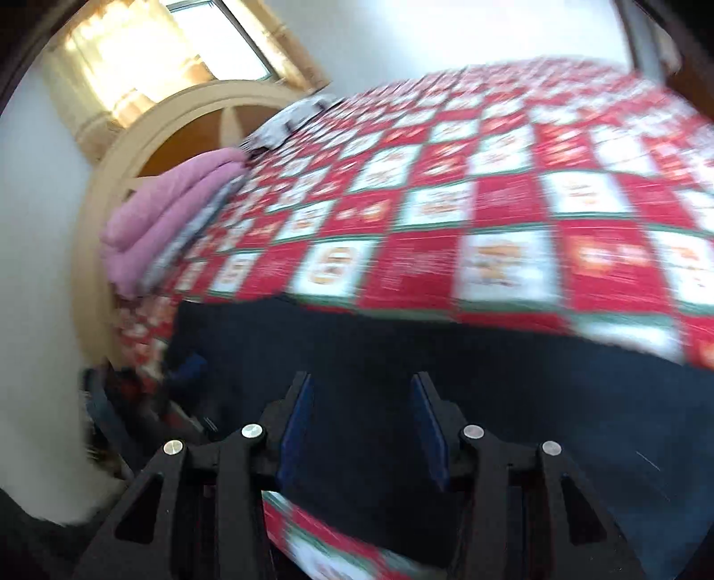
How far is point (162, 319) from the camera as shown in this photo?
18.63 inches

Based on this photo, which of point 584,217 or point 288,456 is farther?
point 584,217

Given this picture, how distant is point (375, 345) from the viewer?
0.191 m

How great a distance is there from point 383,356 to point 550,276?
136 mm

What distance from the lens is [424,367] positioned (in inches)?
6.56

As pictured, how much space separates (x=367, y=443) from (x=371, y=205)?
27.2 centimetres

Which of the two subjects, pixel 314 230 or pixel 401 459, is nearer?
pixel 401 459

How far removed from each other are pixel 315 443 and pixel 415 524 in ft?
0.296

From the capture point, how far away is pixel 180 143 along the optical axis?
86.8 centimetres

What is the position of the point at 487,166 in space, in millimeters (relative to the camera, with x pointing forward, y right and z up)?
(281, 158, 174)

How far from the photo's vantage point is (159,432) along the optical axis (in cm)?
19.2

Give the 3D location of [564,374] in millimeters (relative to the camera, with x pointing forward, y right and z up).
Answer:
(120, 116, -38)

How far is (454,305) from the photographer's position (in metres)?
0.195

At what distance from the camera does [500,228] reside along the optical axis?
8.49 inches

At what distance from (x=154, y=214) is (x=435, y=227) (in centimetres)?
74.5

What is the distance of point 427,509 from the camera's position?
0.121m

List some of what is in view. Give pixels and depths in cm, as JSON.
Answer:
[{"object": "pants", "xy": [491, 379], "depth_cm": 14.3}]
